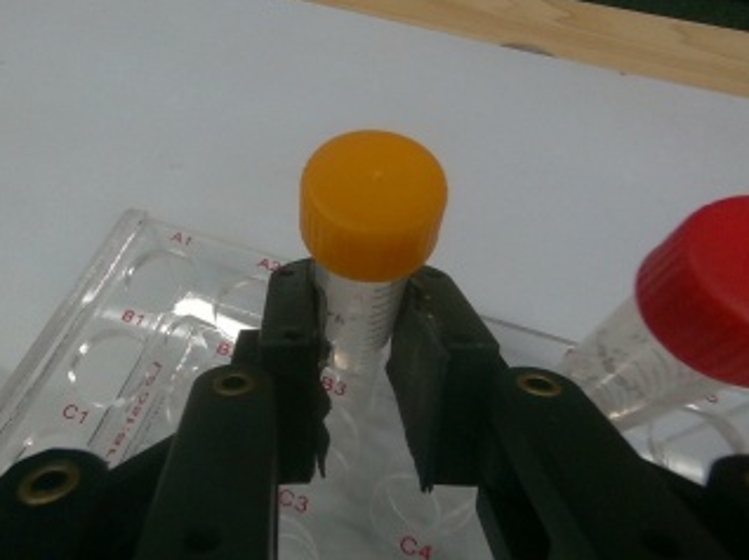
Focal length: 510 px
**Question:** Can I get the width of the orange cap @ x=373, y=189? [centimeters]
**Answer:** Close to 1.7 cm.

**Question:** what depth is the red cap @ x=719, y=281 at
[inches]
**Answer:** 2.2 in or so.

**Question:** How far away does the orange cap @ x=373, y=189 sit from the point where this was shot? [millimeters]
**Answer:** Around 59 mm.

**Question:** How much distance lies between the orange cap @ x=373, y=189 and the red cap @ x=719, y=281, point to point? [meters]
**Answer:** 0.039 m or so.

